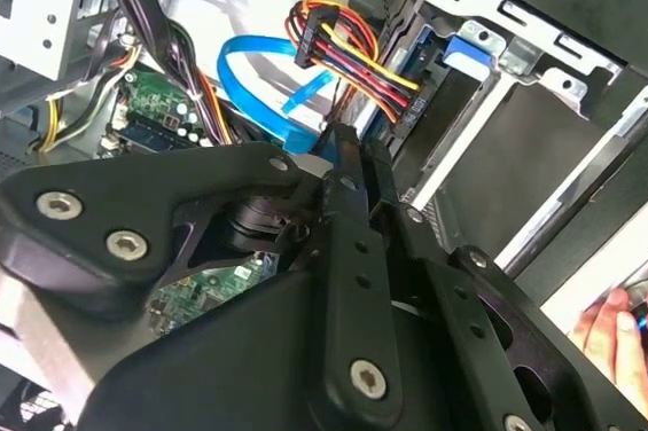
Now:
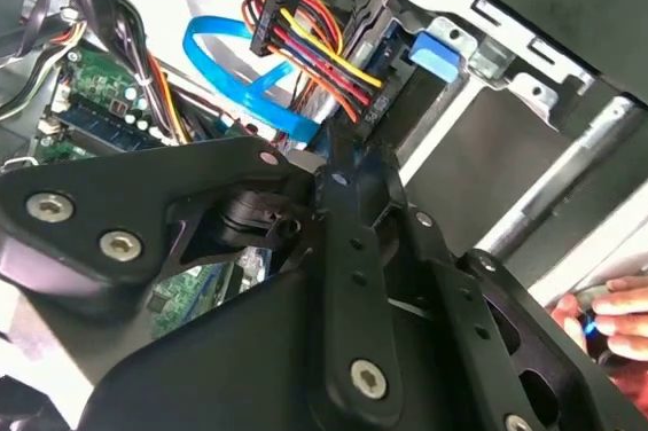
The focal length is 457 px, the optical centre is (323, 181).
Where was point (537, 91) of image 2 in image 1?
[567, 84]
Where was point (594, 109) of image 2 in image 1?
[624, 98]
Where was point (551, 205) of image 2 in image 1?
[587, 193]
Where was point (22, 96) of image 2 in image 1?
[85, 117]
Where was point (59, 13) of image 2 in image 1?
[117, 39]
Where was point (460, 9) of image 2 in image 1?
[487, 13]
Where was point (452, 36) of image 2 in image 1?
[482, 37]
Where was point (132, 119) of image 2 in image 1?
[184, 132]
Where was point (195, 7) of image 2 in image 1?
[239, 25]
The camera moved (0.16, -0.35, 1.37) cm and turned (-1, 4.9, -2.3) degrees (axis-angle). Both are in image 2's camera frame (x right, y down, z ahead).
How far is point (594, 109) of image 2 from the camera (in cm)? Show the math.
Match in image 1: (624, 98)
Lens distortion: small
With the camera's turn undone = (624, 98) rotated by (1, -4.9, 2.3) degrees = (575, 105)
Parallax in x = 575 − 594 = -19 px
Pixels from centre = 575 − 323 = 252 px
Depth = (focal length × move right − pixels from centre × move ahead) ÷ parallax = (457 × 0.16 − 252 × 1.37) ÷ (-19) = (73.12 − 345.24) ÷ (-19) = -272.12 ÷ (-19) = 14.3 cm
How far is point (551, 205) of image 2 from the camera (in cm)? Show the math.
Match in image 1: (587, 193)
Lens distortion: small
With the camera's turn undone = (587, 193) rotated by (1, -4.9, 2.3) degrees = (537, 194)
Parallax in x = 537 − 551 = -14 px
Pixels from centre = 537 − 323 = 214 px
Depth = (focal length × move right − pixels from centre × move ahead) ÷ parallax = (457 × 0.16 − 214 × 1.37) ÷ (-14) = (73.12 − 293.18) ÷ (-14) = -220.06 ÷ (-14) = 15.7 cm
